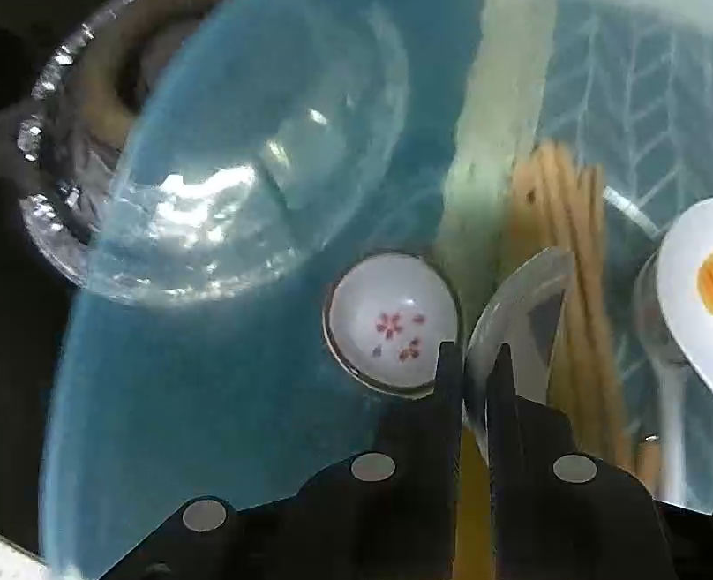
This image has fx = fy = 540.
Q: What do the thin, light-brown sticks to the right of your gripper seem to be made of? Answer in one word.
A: Wood
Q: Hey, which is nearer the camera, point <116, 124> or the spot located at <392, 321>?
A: the spot located at <392, 321>
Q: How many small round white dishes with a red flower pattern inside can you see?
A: There is one small round white dish with a red flower pattern inside.
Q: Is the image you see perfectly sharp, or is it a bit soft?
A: The image is a bit soft, with fine details looking slightly blurred.
